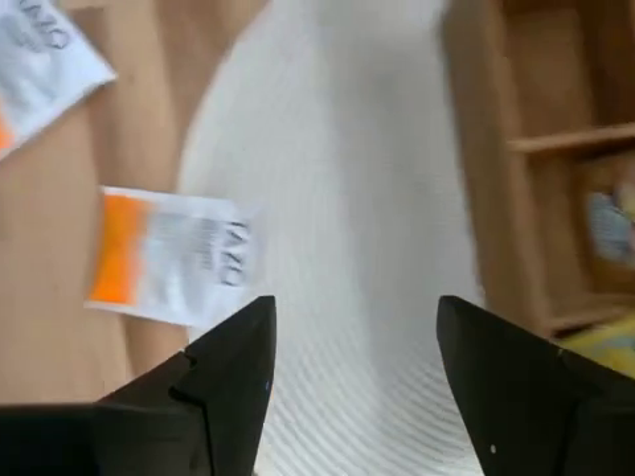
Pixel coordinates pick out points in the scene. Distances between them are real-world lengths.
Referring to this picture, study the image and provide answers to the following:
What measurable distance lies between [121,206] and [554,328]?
0.212 meters

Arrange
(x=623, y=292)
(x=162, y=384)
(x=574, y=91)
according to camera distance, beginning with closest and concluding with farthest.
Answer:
(x=162, y=384) → (x=623, y=292) → (x=574, y=91)

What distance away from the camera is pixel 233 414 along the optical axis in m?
0.071

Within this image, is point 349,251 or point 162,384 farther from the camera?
point 349,251

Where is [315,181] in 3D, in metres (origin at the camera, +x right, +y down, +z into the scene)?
(-0.001, -0.029, 0.224)

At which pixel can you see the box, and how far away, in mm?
(581, 172), 214 mm

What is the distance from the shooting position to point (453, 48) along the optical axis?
216mm

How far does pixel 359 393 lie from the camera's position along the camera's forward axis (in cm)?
22.4

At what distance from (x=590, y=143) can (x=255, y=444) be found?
183 mm

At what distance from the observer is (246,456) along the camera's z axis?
80 mm

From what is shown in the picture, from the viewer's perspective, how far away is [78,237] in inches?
8.64

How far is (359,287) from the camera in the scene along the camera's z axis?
0.737 feet

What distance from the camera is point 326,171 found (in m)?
0.224

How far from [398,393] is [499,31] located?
0.178m

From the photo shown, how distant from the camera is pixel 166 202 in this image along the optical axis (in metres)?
0.221

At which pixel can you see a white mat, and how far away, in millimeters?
(343, 198), 225 millimeters

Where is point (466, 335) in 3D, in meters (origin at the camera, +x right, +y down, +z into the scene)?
(0.031, 0.020, 0.089)

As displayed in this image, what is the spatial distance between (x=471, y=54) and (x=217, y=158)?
132 mm

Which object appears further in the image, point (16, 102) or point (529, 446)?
point (16, 102)
